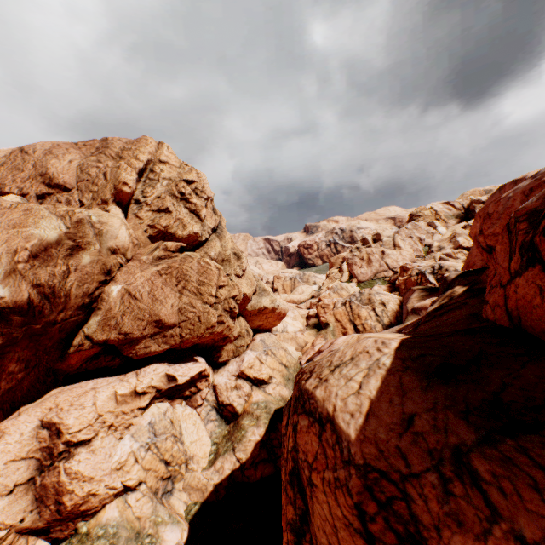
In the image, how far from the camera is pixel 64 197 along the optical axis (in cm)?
2508

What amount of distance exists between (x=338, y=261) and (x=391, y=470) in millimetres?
52829

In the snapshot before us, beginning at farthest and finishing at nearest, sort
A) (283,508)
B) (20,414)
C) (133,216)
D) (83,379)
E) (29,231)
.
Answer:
(133,216) > (83,379) > (20,414) > (29,231) > (283,508)

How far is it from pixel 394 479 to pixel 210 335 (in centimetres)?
2283

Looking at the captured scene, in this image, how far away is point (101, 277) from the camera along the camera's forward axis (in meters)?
21.3

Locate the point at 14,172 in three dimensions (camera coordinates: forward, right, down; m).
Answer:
(24.39, -23.06, -8.96)

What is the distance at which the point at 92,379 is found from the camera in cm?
2303

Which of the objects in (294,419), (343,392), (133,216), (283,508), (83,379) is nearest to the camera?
(343,392)

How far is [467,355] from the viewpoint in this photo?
9539 mm

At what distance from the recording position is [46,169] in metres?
24.8

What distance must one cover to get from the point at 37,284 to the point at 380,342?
60.7 feet

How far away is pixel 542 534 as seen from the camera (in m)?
5.01

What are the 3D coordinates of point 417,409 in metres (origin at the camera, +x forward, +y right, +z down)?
(8.04, 4.28, 4.03)

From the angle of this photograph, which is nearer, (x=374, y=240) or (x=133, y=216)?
(x=133, y=216)

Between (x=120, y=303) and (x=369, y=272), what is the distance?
139ft

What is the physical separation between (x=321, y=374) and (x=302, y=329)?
31.1 metres

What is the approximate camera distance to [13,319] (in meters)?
14.9

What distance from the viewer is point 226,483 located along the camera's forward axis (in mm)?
22578

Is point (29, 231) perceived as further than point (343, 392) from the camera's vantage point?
Yes

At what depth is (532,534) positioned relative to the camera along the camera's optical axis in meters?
5.12

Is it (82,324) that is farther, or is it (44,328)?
(82,324)

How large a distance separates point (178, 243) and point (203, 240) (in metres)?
4.18

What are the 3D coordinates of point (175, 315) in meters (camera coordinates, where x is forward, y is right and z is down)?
(23.73, -8.42, 3.75)
